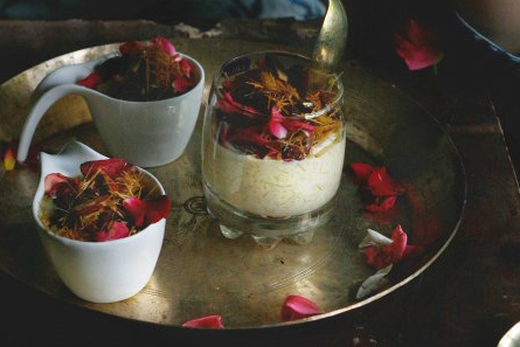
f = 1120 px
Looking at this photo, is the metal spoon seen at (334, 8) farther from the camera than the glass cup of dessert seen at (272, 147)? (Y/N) Y
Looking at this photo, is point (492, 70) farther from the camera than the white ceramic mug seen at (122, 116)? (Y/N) Y
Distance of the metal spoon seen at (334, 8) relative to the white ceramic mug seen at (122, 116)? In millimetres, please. 129 millimetres
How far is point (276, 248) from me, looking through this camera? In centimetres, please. 53.2 centimetres
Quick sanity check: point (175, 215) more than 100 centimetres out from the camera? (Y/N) N
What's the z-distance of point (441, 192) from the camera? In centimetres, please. 56.2 centimetres
